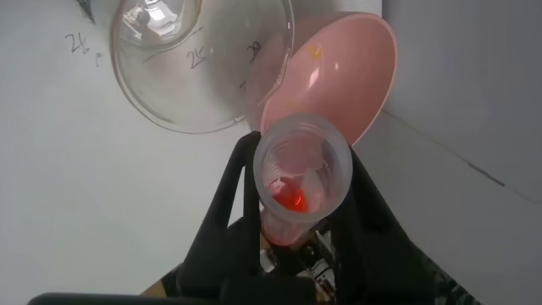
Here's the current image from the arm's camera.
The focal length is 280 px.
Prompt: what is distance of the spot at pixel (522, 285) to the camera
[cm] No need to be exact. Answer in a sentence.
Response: I'd say 37 centimeters.

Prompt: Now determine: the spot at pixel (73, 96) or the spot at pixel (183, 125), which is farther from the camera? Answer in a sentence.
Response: The spot at pixel (183, 125) is the farther one.

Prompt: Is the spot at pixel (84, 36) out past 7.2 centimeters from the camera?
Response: yes

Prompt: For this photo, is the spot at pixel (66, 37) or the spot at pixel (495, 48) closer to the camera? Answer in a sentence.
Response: It looks like the spot at pixel (66, 37) is nearer.

